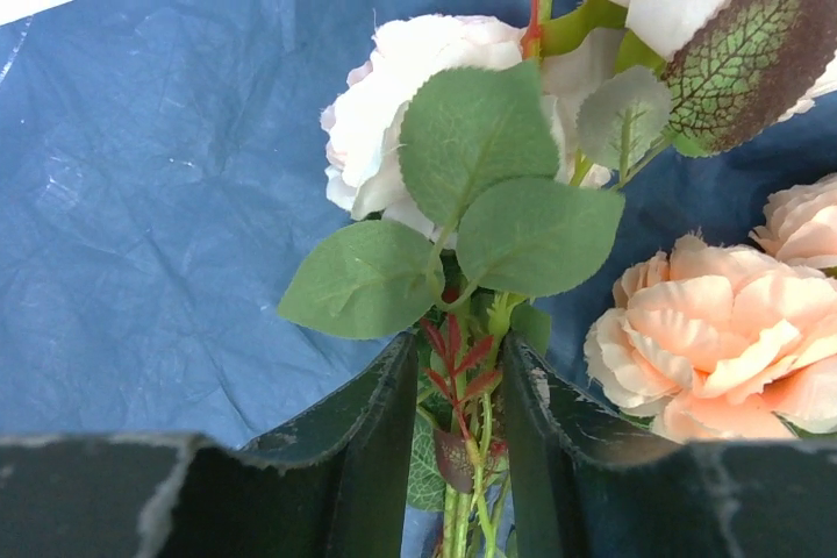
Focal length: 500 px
(1) Which side should I shove the pale bloom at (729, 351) from, right or left, so it slides out of the frame across the more distant side edge?
[1] left
[2] right
Solution: [2] right
(2) If the gripper visits the pale bloom and then comes home, is the homeward part of the trip rightward as seen from the wrist camera?
[1] no
[2] yes
Solution: [1] no
